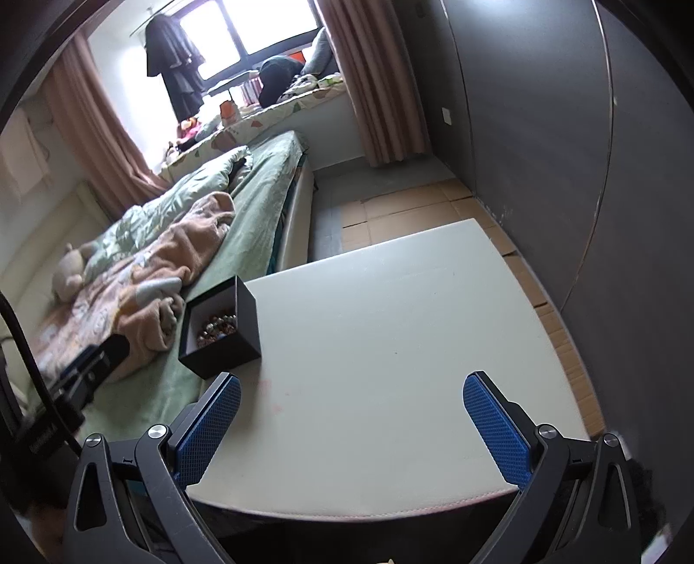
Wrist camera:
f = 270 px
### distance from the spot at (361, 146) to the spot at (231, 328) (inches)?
64.6

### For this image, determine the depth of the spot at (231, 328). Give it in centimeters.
32.9

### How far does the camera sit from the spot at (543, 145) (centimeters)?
47.9

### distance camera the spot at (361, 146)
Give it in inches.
61.9

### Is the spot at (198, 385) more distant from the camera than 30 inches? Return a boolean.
False

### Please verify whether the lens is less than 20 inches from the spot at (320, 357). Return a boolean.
True

